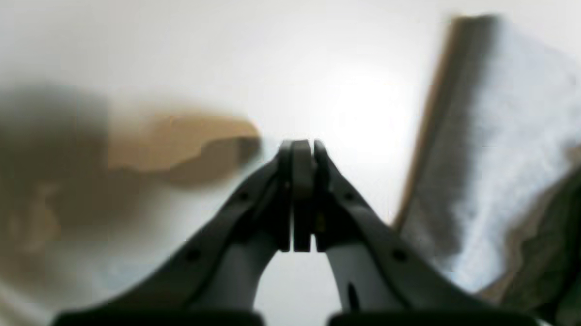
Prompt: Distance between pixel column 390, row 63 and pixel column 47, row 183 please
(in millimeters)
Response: 172 mm

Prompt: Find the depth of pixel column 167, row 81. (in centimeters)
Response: 11.7 cm

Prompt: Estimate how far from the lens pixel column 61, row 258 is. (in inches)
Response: 5.1 in

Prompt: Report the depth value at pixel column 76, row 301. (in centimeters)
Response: 13.9 cm

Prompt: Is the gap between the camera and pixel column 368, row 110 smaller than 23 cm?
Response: yes

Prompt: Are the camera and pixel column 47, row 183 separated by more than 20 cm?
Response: no

